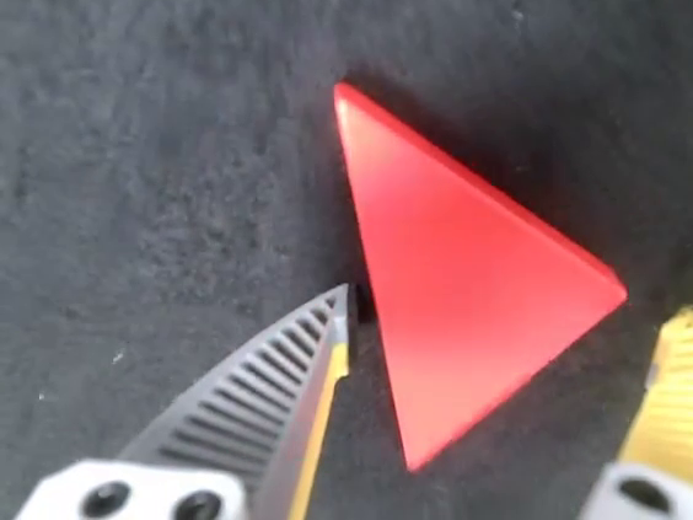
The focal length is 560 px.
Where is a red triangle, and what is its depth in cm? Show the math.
Location: (456, 262)
Endpoints: (370, 277), (567, 238)
Size in the image = sqrt((567 - 370)^2 + (277 - 238)^2) = 201 px
Physical size ≈ 3.6 cm
Depth = focal length * physical size / size in the image = 560 * 3.6 / 201 = 10.0 cm
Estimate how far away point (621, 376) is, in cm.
12.2
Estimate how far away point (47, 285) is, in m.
0.103
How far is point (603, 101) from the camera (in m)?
0.087
